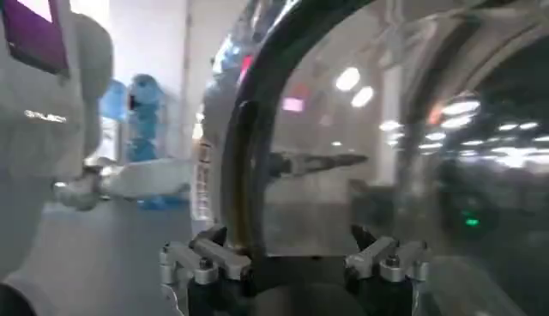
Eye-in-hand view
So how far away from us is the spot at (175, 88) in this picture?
approx. 348 cm

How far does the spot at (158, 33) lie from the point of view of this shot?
approx. 344 cm

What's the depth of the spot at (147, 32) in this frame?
approx. 343 cm

